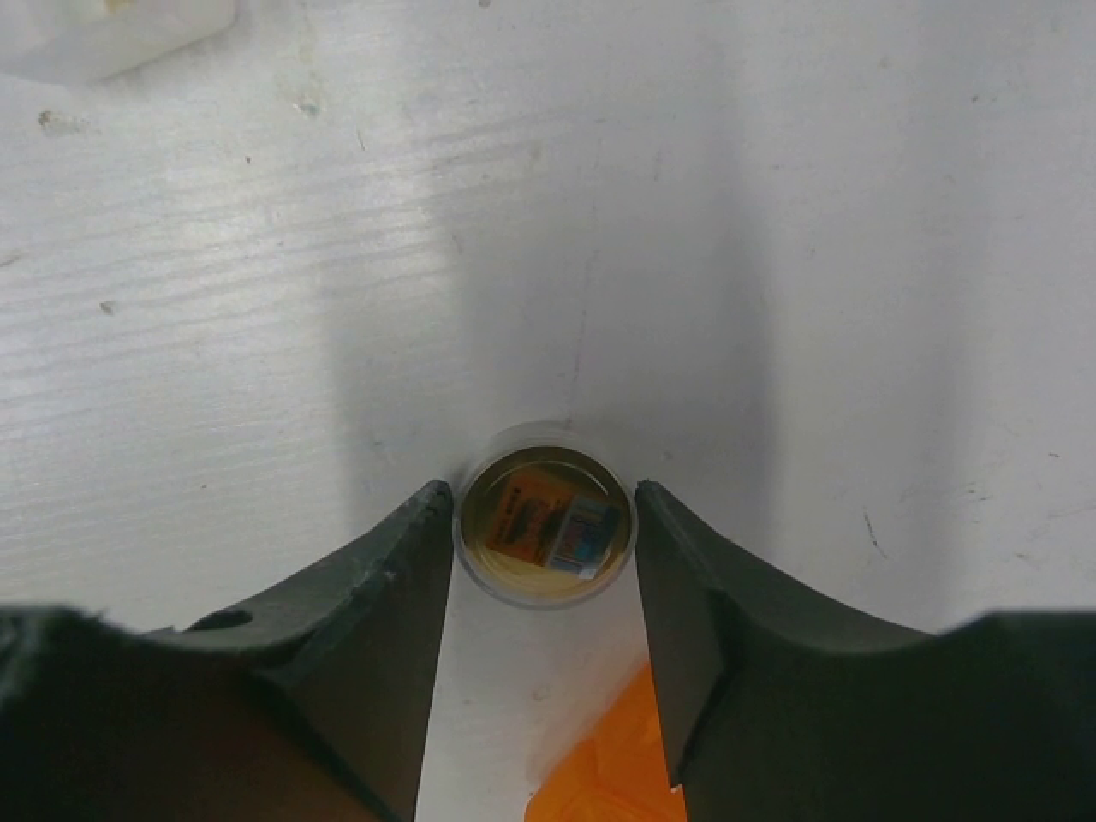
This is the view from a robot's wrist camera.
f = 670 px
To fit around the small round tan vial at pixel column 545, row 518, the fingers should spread 4 cm.
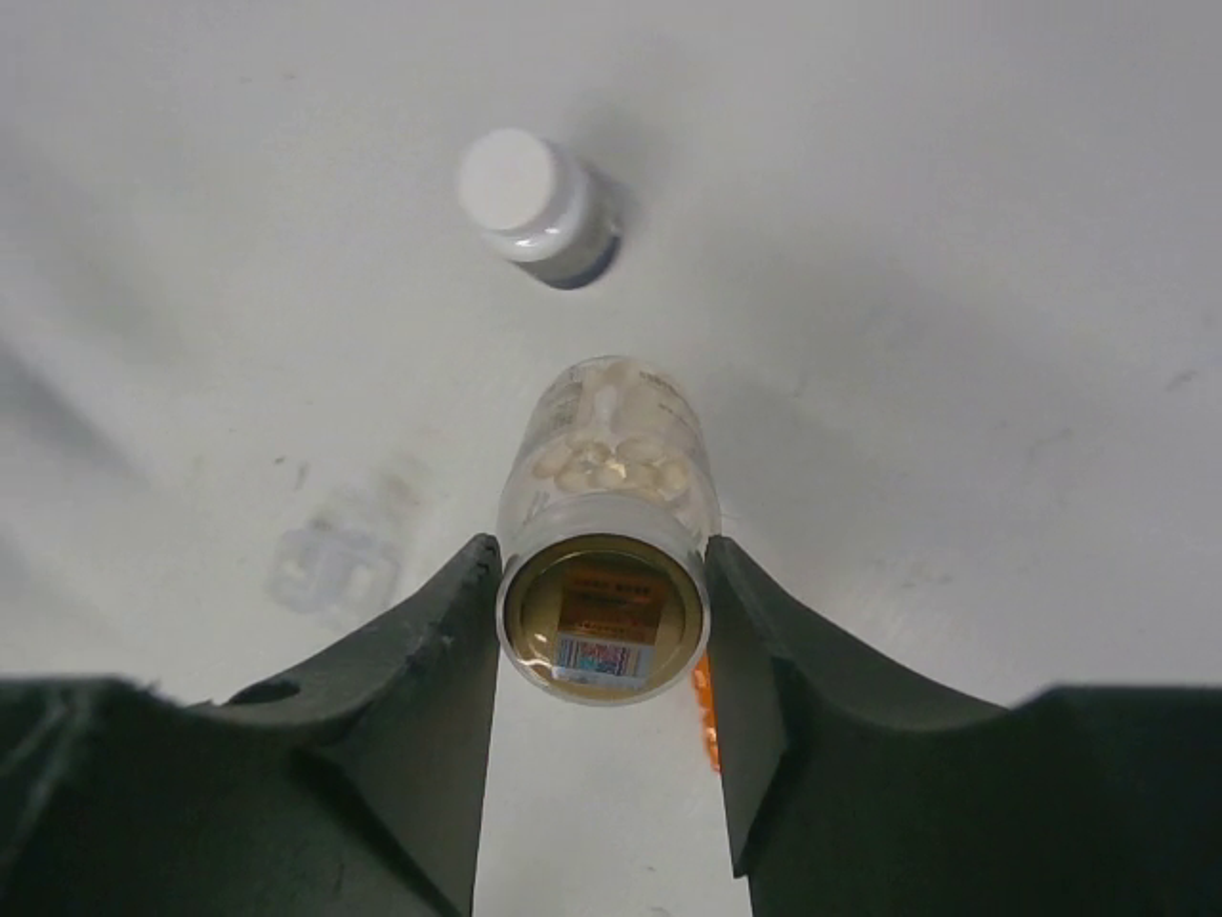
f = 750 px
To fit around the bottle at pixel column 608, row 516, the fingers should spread 4 cm.
